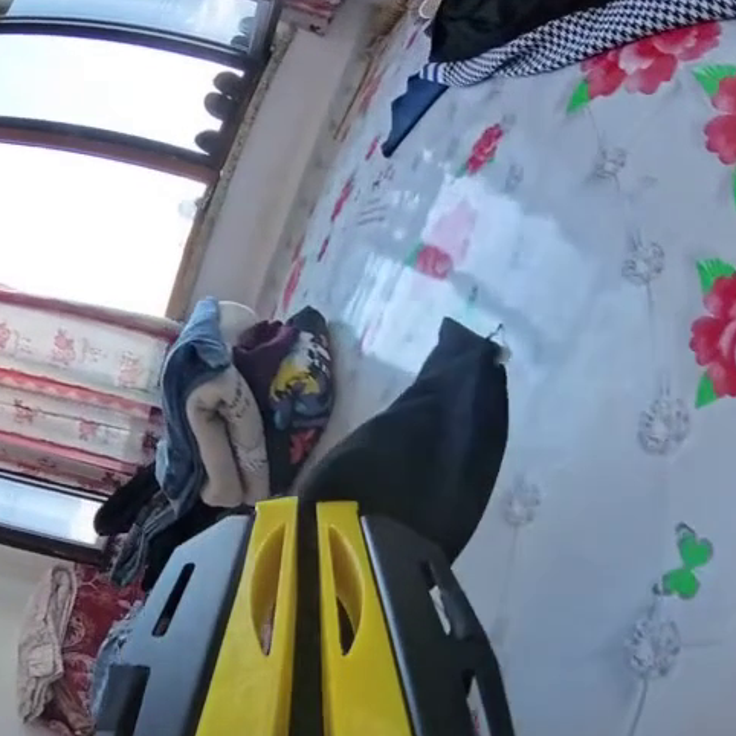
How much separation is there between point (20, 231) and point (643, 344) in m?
2.66

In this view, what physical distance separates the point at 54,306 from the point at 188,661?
2285 mm

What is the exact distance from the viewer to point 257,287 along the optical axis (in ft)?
6.84

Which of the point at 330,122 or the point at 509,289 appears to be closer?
the point at 509,289

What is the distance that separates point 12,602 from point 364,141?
2.77 metres

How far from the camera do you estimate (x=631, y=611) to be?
0.682 feet

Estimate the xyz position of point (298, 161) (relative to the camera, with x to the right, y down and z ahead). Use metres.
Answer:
(-0.283, -1.004, 2.001)

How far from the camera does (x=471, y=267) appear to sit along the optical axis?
21.58 inches

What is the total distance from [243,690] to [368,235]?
3.296 ft

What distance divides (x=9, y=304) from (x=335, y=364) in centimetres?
186.6

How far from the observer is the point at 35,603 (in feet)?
4.49

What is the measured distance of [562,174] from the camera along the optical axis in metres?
0.44

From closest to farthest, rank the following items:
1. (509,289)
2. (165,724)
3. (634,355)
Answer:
(165,724) → (634,355) → (509,289)

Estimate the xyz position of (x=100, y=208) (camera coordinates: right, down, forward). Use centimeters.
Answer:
(-133.4, -94.8, 199.4)

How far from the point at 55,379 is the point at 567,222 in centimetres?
223.7

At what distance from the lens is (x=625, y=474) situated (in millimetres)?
261

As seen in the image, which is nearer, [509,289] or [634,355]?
[634,355]

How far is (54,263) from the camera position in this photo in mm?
1942

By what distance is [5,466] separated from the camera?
1.77 meters

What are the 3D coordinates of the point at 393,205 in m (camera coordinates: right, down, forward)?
(0.061, -0.346, 0.919)

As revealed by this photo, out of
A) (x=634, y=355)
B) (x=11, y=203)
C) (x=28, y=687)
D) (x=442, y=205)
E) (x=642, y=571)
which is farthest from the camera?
(x=11, y=203)

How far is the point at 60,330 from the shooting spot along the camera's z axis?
179.5 cm

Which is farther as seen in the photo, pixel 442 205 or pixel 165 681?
pixel 442 205
